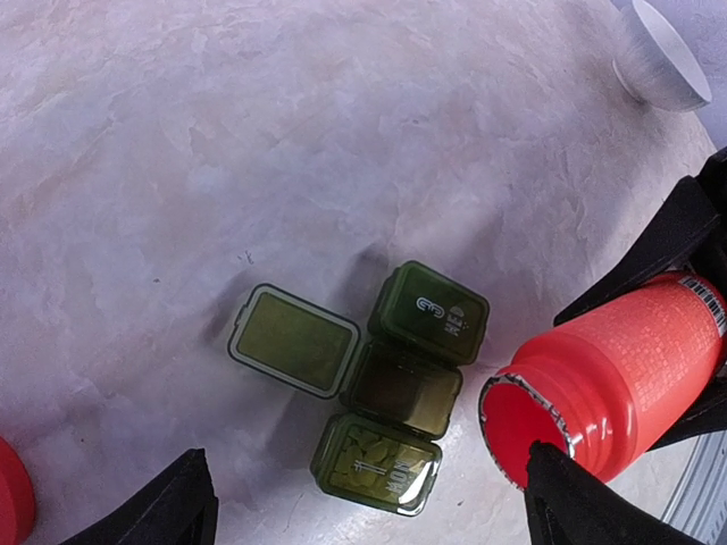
If this photo were rotated 90 degrees clockwise, would the orange-red bottle seen at (596,386) end up nearer the top or bottom?
bottom

Suppose the orange-red bottle seen at (596,386) stays put and the gripper edges right from the camera's view. Does the gap between them shrink?
yes

